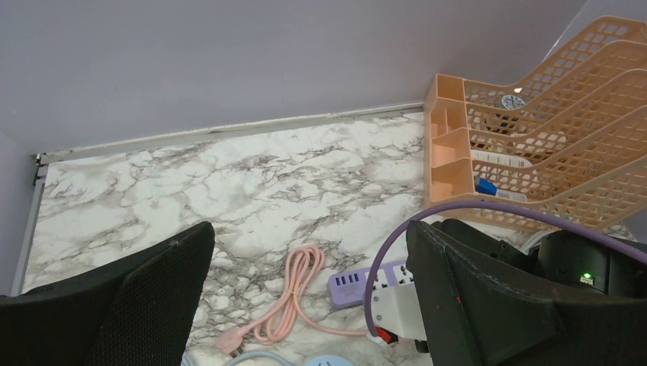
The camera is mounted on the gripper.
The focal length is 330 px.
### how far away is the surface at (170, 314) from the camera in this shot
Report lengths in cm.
10.6 cm or so.

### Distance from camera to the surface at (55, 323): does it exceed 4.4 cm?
yes

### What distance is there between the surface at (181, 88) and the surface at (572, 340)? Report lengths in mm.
approx 687 mm

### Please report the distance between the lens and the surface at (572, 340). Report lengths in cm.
5.5 cm, roughly.

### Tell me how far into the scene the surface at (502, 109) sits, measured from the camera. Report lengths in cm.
Around 71.9 cm.

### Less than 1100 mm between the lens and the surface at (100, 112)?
yes

